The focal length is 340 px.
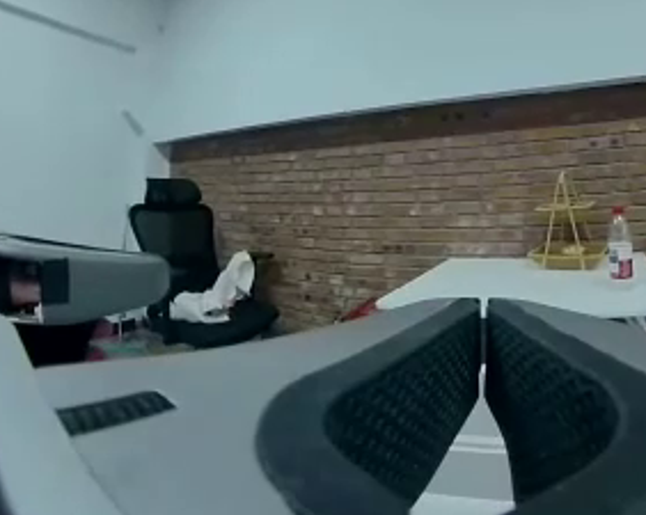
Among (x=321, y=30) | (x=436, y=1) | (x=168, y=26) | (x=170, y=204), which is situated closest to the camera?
(x=436, y=1)

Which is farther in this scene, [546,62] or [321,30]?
[321,30]

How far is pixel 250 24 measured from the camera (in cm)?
190.0

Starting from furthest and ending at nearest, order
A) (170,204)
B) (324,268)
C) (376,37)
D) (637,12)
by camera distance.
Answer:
(170,204) → (324,268) → (376,37) → (637,12)

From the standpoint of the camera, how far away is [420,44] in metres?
1.225

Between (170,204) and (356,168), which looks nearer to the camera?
(356,168)

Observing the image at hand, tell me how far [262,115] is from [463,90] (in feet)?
3.757

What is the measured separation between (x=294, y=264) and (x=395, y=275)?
2.058ft

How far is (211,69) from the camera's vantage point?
217.8cm

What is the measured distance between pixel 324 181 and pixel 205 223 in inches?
31.96

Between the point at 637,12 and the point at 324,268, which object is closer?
the point at 637,12

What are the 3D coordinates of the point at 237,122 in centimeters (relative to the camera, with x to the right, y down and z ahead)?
(-53.1, -73.7, 203.4)

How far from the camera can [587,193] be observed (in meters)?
1.034

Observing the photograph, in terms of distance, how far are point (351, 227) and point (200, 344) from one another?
2.849ft

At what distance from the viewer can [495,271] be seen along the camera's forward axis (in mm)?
1142

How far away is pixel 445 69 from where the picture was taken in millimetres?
1179

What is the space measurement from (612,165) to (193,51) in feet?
8.858

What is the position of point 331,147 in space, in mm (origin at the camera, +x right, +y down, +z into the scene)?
(20, -547, 1778)

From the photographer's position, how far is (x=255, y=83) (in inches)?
74.85

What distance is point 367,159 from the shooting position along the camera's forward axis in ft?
5.391

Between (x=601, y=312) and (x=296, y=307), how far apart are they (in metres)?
1.649

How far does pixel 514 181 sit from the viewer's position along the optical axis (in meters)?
1.214

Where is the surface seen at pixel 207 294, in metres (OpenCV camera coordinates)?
(-0.631, 0.211, 2.110)
